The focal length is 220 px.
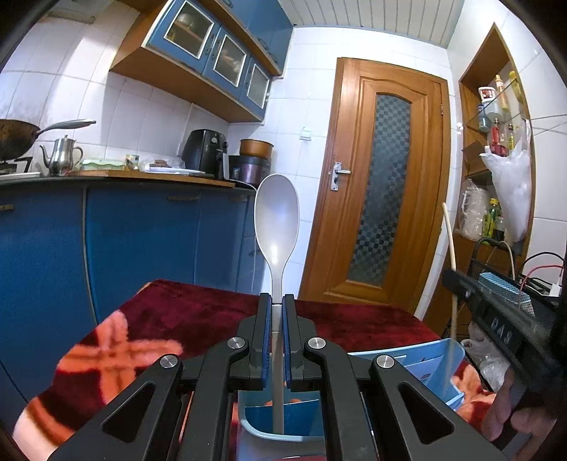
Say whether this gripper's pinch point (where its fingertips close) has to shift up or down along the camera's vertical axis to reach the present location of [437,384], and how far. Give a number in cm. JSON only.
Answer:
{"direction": "down", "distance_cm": 10.5}

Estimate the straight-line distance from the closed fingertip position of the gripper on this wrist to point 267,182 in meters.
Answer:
0.08

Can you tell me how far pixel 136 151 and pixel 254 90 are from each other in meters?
0.86

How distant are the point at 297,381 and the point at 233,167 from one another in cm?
137.3

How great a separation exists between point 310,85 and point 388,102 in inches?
22.62

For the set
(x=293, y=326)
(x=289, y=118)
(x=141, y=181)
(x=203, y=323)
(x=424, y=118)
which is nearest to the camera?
(x=293, y=326)

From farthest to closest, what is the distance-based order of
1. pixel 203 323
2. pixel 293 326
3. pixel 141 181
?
pixel 141 181
pixel 203 323
pixel 293 326

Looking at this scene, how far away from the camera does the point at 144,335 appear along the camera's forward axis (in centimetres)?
22.4

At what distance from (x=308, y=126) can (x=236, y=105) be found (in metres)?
0.52

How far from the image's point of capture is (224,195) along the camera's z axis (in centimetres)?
94.1

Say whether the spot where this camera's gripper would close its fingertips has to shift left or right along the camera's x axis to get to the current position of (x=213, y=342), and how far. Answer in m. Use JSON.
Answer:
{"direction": "left", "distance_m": 0.085}

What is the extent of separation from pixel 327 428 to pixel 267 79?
1781 mm

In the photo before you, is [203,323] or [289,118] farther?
[289,118]

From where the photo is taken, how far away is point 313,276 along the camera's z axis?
141.9cm

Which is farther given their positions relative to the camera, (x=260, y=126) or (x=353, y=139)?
(x=260, y=126)

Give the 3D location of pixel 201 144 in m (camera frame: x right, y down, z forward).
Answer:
(-0.394, -0.499, 0.988)

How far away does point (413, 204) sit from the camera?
1.18 m

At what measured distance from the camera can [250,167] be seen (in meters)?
1.28

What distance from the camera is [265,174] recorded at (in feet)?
4.50

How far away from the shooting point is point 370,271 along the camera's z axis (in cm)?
132.9

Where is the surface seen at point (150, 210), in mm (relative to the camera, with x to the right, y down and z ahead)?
(-388, -99, 579)

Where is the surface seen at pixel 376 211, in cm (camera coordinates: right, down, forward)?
(60.7, -19.2, 125.8)

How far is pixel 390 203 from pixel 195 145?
1.18 meters

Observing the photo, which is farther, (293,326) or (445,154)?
(445,154)

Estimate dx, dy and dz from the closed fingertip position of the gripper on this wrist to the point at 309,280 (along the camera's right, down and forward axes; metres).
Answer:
(0.202, 0.214, 1.303)

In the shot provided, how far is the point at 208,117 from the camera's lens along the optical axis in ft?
4.30

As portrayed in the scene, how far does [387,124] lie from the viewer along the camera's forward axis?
1.14m
